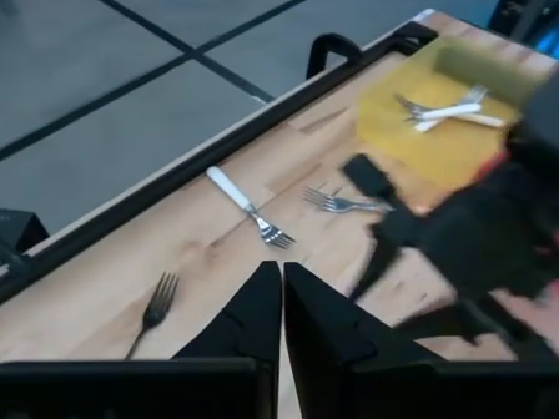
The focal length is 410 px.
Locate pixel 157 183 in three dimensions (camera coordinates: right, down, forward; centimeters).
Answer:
(-15.9, -3.3, 51.3)

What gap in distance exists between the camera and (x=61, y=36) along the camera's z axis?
218.2 centimetres

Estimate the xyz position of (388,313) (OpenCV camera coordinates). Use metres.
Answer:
(0.116, 0.112, 0.446)

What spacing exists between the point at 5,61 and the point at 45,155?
2.686 feet

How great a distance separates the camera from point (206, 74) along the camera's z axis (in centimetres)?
203.6

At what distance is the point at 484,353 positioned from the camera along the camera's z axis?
1.403ft

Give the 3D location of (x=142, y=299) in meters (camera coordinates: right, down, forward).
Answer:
(-0.150, 0.099, 0.430)

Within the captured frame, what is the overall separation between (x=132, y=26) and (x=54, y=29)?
45.5 cm

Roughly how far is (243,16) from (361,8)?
0.727m

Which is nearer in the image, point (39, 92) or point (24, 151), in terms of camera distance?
point (24, 151)

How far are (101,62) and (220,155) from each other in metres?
1.855

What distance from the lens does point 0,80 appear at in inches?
75.66

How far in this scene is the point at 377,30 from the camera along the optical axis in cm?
237.5

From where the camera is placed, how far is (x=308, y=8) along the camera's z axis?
8.194 feet

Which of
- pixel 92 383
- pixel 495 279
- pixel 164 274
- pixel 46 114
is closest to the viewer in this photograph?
pixel 92 383

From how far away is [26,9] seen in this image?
2.337 metres

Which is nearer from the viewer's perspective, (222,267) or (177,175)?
(222,267)

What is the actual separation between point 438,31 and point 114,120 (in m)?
1.457

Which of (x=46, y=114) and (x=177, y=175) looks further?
(x=46, y=114)

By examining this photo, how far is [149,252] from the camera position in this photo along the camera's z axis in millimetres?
466

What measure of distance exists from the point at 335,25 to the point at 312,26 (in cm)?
13.3

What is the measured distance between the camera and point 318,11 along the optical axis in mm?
2481

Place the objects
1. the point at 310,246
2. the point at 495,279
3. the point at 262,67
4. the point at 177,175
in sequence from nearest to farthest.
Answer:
the point at 495,279
the point at 310,246
the point at 177,175
the point at 262,67
